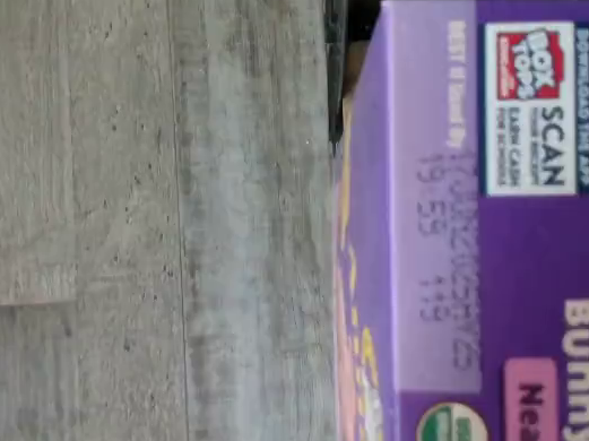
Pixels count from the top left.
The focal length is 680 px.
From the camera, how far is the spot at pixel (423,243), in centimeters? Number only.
10.0
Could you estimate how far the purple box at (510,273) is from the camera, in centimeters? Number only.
9.8
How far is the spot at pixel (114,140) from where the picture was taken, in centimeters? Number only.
37.7
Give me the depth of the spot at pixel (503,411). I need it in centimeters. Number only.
9.7
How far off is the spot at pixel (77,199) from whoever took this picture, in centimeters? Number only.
37.6
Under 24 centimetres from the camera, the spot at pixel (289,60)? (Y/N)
N.
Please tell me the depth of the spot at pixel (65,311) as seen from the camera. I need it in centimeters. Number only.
37.2
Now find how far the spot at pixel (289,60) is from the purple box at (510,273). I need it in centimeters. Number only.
29.7
